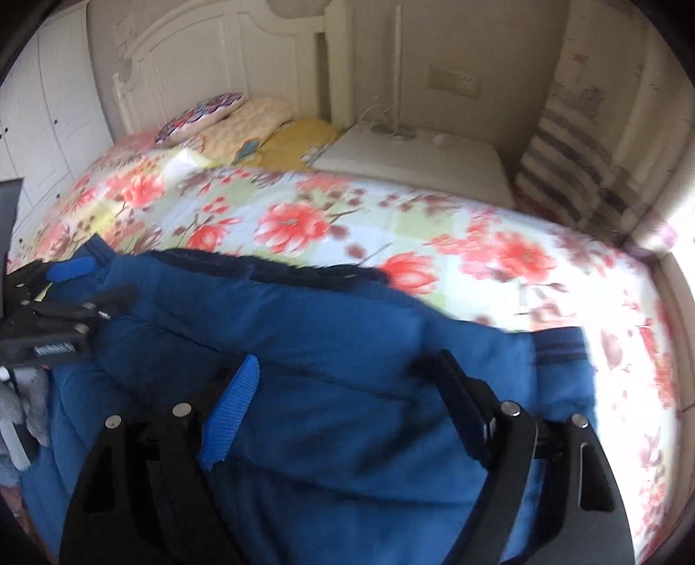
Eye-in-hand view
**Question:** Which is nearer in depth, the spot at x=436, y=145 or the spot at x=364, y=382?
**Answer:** the spot at x=364, y=382

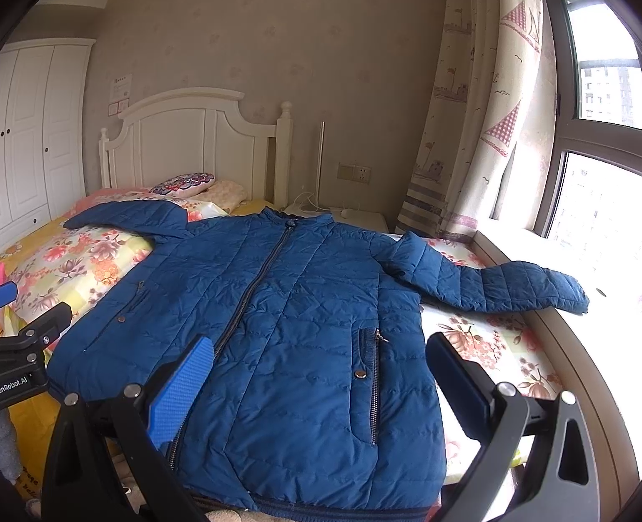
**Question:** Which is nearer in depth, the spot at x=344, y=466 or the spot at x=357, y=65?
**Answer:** the spot at x=344, y=466

